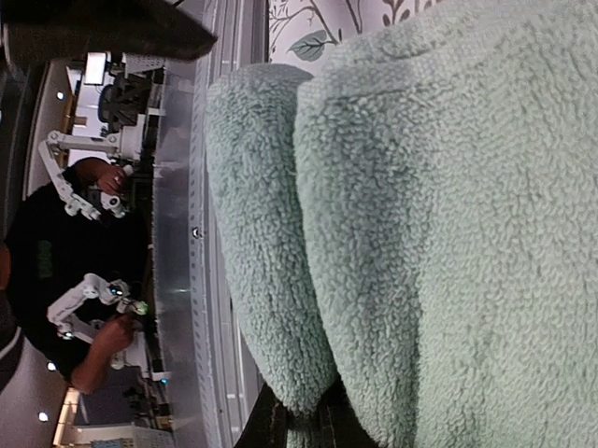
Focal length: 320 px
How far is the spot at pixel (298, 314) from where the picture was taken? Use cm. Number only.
7.0
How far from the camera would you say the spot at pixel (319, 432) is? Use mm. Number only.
61
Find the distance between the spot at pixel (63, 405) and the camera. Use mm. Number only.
2863
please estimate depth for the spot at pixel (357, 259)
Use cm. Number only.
6.1
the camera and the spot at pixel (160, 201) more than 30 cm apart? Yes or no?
Yes.
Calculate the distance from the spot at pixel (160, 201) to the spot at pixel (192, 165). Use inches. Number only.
10.6
